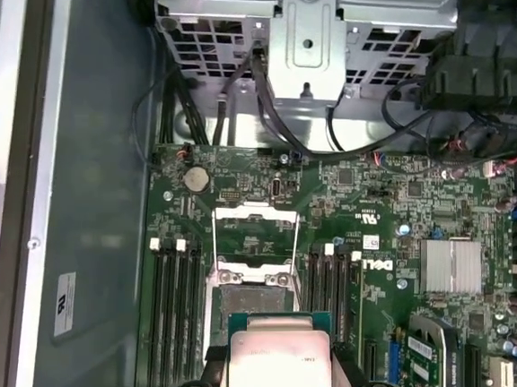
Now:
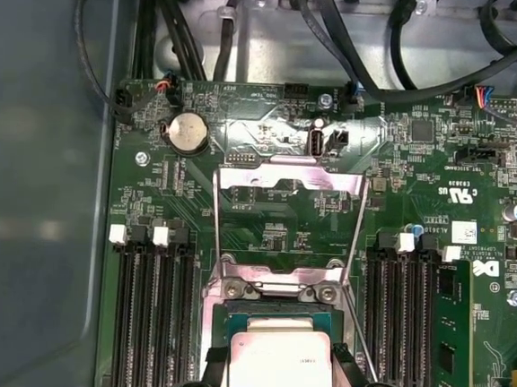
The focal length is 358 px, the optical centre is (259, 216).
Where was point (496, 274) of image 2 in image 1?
[391, 269]
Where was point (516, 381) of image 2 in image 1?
[397, 333]
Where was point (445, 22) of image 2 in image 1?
[366, 103]
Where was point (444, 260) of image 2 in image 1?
[352, 259]
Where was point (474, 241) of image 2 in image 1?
[377, 248]
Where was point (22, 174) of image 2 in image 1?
[110, 214]
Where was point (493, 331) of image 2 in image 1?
[387, 304]
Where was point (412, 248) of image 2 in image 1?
[332, 252]
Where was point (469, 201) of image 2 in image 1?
[375, 222]
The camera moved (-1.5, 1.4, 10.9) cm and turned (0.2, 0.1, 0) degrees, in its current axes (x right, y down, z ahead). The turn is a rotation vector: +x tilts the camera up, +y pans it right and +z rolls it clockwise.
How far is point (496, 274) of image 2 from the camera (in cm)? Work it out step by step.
Same point in image 1: (391, 269)
Lens distortion: small
With the camera's turn undone = (391, 269) rotated by (-0.2, -0.1, 0) degrees = (390, 270)
Disparity in x = 390 - 496 = -106 px
Pixels from centre = 390 - 259 = 131 px
Depth = (focal length * move right - pixels from centre * move ahead) / disparity = (358 * (-1.5) - 131 * 10.9) / (-106) = (-537 - 1427.9) / (-106) = -1964.9 / (-106) = 18.5 cm
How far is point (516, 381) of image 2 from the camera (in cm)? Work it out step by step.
Same point in image 1: (397, 333)
Lens distortion: small
With the camera's turn undone = (397, 333) rotated by (-0.2, -0.1, 0) degrees = (396, 334)
Disparity in x = 396 - 516 = -120 px
Pixels from centre = 396 - 259 = 137 px
Depth = (focal length * move right - pixels from centre * move ahead) / disparity = (358 * (-1.5) - 137 * 10.9) / (-120) = (-537 - 1493.3) / (-120) = -2030.3 / (-120) = 16.9 cm
